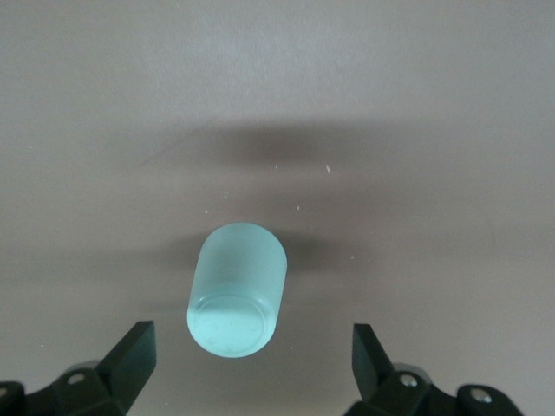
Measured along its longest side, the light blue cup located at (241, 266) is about 10.3 centimeters.
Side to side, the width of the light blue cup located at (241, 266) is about 6.0 centimeters.
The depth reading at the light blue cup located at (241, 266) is 22.2 centimeters.
